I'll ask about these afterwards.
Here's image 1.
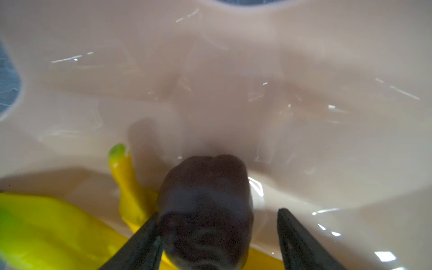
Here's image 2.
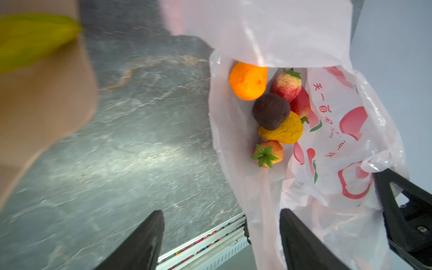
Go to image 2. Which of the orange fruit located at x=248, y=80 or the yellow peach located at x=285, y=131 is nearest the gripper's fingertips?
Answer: the orange fruit
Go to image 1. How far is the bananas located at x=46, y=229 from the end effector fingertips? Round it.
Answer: 10 centimetres
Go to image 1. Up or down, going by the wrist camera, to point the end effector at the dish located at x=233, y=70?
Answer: up
